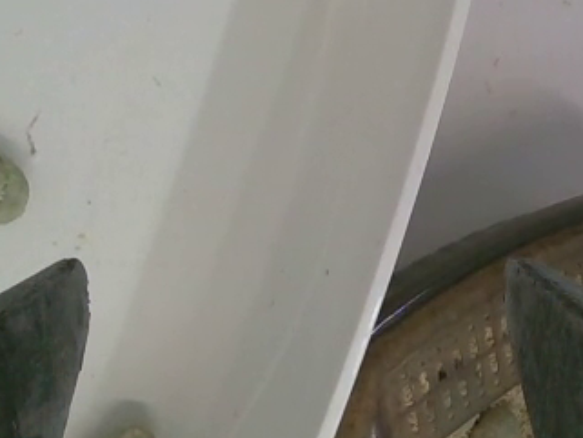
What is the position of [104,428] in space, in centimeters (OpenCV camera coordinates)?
(-8.7, 9.7, 33.3)

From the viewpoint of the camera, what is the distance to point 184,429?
34.5 centimetres

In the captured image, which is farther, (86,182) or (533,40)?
(533,40)

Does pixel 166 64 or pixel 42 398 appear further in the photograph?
pixel 166 64

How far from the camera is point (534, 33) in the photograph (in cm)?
40.6

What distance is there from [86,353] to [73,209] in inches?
2.60

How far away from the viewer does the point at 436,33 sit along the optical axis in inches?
11.63

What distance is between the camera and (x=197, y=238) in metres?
0.338

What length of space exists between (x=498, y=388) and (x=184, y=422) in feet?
0.504

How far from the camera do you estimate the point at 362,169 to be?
0.316 meters

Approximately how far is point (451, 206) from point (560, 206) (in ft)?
0.198

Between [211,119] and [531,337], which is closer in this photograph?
[531,337]

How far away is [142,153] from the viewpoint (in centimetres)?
32.0

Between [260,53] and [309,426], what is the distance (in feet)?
0.562

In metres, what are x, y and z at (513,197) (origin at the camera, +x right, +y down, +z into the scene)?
(0.132, -0.013, 0.418)

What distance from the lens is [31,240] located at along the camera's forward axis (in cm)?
30.6

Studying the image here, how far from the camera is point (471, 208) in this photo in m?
0.406

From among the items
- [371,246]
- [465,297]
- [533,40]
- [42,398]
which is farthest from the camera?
[533,40]

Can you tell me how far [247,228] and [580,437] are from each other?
0.248 meters

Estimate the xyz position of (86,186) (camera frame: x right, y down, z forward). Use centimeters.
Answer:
(-9.0, -1.5, 31.2)

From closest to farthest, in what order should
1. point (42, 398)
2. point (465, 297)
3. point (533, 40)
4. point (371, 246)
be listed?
point (42, 398) < point (371, 246) < point (465, 297) < point (533, 40)

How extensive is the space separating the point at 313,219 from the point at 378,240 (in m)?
0.051

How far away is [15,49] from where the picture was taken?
0.954 ft
